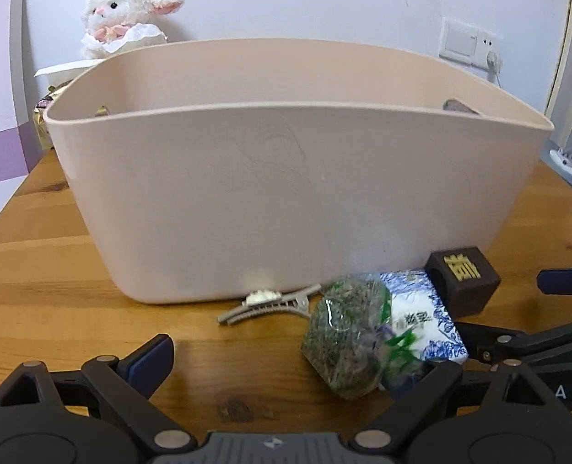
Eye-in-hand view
depth from camera for the lamb at x=126, y=10 ~0.367 m
The bin at x=296, y=188 — depth? ~0.137 m
What's the camera's distance to the table at x=43, y=289? ~0.189 m
Report the depth value at the herb bag at x=342, y=338. ~0.138 m
What is the distance between the camera and the spot at x=369, y=76? ~0.310 m
How far is the spot at x=350, y=267 from where the picture was taken? ~0.182 m
Work out whether the spot at x=50, y=274 or the spot at x=110, y=216 is the more distant one. the spot at x=50, y=274
Which one is closer up, the spot at x=321, y=228 or the spot at x=334, y=120? the spot at x=334, y=120
